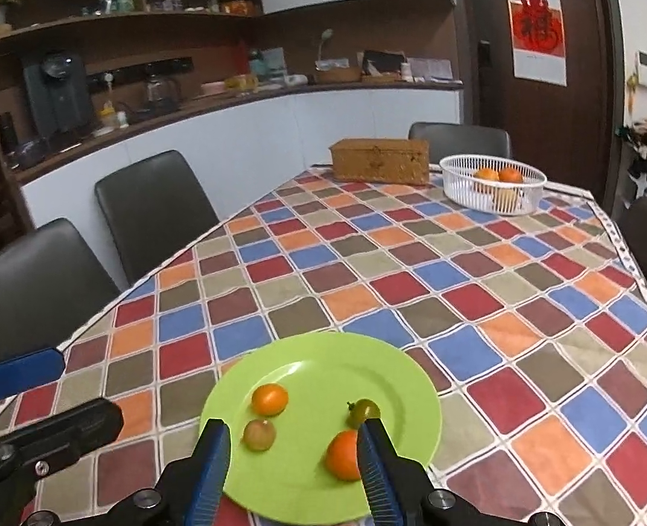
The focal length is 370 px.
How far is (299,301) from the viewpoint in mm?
507

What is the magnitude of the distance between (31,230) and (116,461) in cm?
87.3

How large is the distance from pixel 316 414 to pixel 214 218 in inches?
42.17

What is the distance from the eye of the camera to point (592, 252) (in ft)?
1.920

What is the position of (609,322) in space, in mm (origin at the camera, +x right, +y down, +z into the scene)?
(408, 61, 408)

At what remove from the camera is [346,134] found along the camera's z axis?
2.010 metres

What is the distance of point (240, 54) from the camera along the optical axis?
2.129 meters

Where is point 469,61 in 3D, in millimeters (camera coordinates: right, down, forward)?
(843, -1187, 1802)

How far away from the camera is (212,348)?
0.436 meters

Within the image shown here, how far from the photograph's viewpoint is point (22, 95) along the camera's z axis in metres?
0.977

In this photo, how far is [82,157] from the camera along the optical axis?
36.37 inches

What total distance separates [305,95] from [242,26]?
0.691 m

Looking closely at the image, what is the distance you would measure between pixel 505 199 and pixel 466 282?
30.9cm

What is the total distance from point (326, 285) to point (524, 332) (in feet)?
0.927

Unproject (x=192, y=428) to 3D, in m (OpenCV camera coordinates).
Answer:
(-0.129, 0.161, 0.325)

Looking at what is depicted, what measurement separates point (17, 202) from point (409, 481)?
1.149 meters

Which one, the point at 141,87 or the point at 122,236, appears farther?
the point at 141,87

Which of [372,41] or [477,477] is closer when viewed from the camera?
[477,477]

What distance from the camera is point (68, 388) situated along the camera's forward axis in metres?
0.383

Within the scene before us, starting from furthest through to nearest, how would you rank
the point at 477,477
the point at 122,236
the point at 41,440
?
the point at 122,236 → the point at 477,477 → the point at 41,440

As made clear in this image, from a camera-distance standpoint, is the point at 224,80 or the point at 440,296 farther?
the point at 224,80

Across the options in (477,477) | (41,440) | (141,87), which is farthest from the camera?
(141,87)

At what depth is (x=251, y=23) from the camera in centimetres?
196.3
